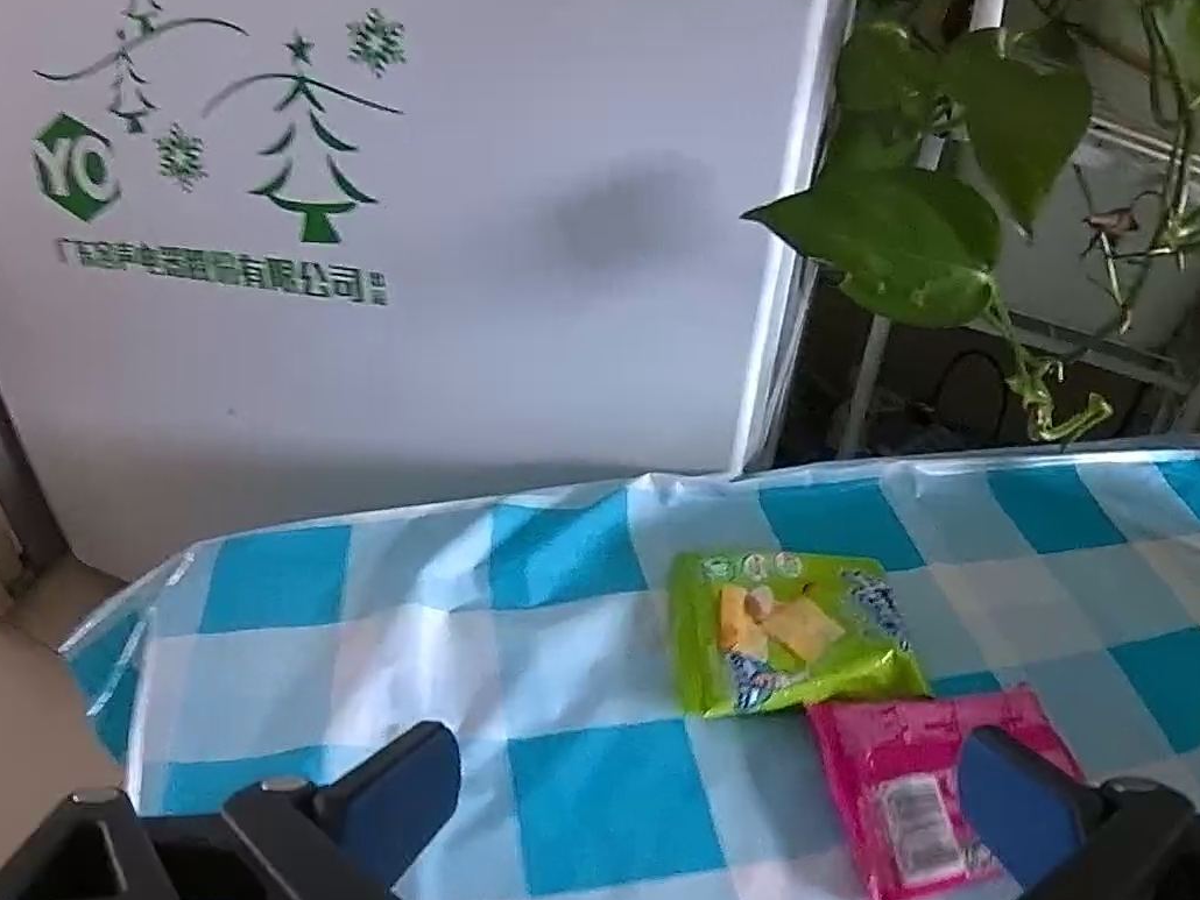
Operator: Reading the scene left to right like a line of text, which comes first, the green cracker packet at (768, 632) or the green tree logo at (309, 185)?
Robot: the green tree logo
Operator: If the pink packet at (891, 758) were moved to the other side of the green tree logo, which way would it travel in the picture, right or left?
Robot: left
